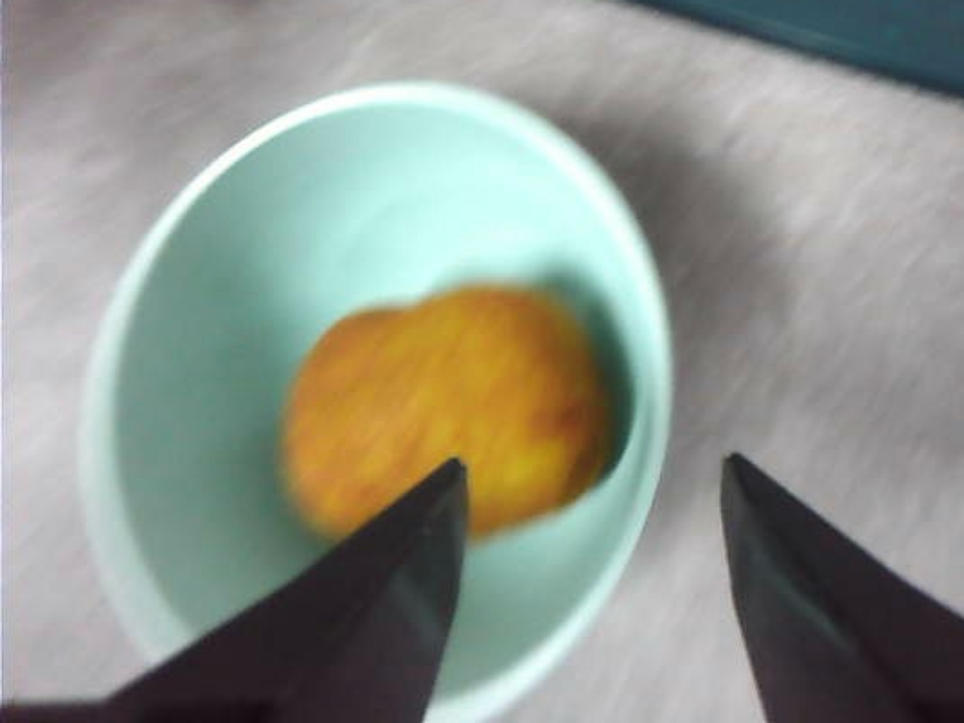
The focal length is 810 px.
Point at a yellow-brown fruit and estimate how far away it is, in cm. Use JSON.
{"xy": [439, 409], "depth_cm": 16.3}
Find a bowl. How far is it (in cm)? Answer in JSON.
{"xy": [234, 274], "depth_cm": 18.9}
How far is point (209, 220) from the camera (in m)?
0.178
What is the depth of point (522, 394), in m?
0.162
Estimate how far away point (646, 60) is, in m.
0.213
